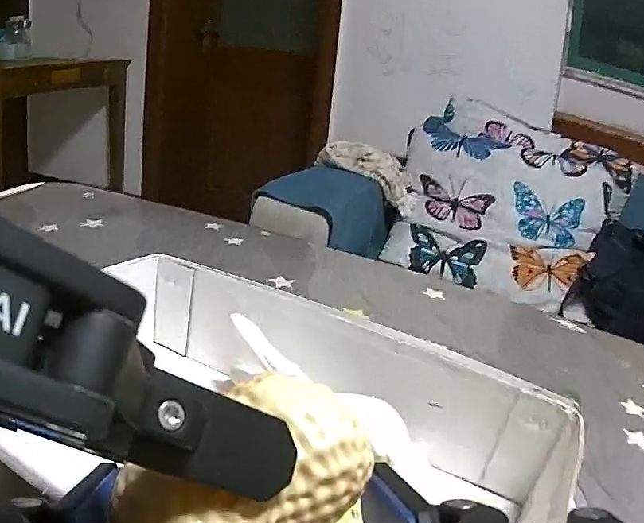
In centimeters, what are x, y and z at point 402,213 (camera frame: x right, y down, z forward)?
(22.2, -13.4, 162.7)

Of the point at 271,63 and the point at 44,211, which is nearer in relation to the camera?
the point at 44,211

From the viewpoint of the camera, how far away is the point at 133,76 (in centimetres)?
244.1

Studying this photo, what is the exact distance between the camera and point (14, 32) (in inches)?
93.92

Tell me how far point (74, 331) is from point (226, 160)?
8.532 ft

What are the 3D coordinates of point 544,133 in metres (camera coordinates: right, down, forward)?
(0.673, -0.394, 1.675)

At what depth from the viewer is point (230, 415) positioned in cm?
11.1

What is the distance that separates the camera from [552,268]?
146.9 cm

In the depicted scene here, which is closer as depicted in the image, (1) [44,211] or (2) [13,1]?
(1) [44,211]

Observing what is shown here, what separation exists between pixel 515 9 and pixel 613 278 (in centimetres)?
98.5

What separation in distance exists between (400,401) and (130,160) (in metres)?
2.486

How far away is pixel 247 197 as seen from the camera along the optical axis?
259.6cm

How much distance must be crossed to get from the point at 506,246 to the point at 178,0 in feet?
5.636

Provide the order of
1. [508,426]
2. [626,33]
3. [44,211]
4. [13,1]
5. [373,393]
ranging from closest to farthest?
[508,426] < [373,393] < [44,211] < [626,33] < [13,1]

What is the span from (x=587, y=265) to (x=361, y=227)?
0.591m

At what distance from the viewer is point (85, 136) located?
8.680ft

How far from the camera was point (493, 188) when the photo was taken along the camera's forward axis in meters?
1.590

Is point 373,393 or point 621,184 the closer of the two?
point 373,393

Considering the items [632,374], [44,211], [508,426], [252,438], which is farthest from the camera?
[44,211]

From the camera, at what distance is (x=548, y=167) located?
156.6cm

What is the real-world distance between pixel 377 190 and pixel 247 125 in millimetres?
1097

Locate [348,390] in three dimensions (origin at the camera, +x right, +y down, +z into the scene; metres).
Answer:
(0.016, 0.074, 0.337)

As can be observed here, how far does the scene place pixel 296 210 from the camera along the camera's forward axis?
1.336 metres
